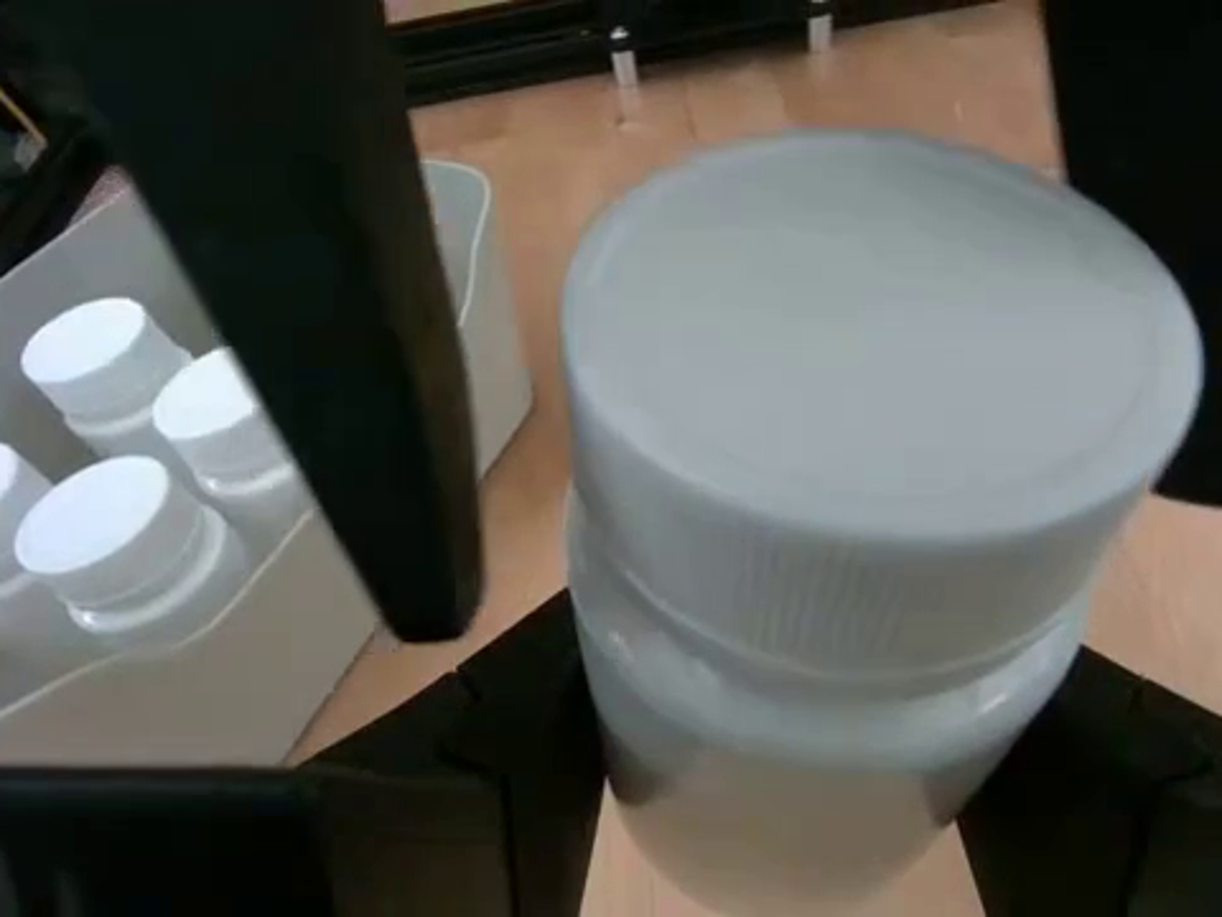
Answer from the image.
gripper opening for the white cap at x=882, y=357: 3.8 centimeters.
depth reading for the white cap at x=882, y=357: 5.2 centimeters.
